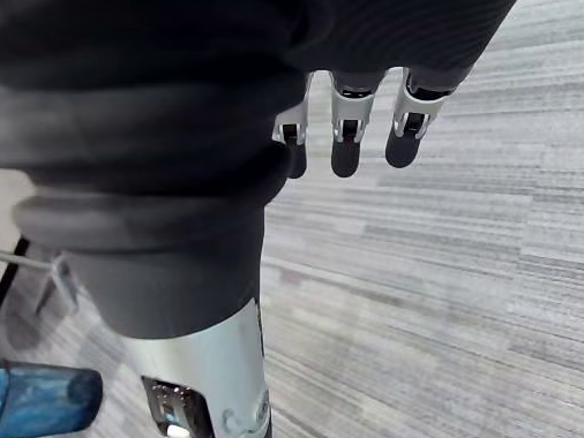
Prompt: What's the z-distance of pixel (54,377) from the camera?
Response: 1009 millimetres

Prompt: Which is the more distant of pixel (218,322) and pixel (305,286)?
Response: pixel (305,286)

Prompt: What's the depth of pixel (392,325) in this frame?
Response: 615 millimetres

Prompt: When you look at this picture and think about how far things are from the camera, which would you say is nearer, pixel (277,205) or pixel (381,28)?
Response: pixel (381,28)

